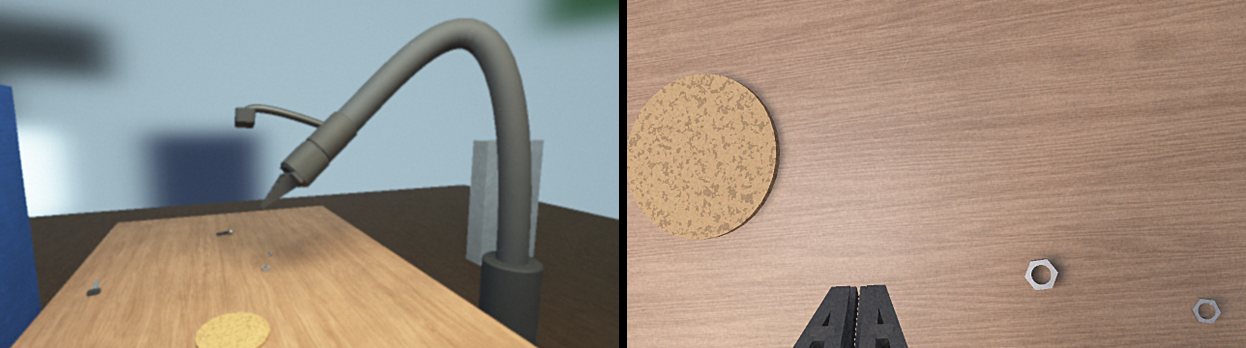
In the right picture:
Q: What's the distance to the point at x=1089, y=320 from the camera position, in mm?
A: 233 millimeters
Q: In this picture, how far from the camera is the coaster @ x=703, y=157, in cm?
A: 27.0 centimeters
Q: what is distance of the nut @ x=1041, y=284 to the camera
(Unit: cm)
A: 23.2 centimeters
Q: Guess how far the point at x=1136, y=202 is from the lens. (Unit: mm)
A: 233 millimeters
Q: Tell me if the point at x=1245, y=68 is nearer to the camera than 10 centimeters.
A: no
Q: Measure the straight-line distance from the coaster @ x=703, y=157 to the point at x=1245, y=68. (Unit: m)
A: 0.263 meters
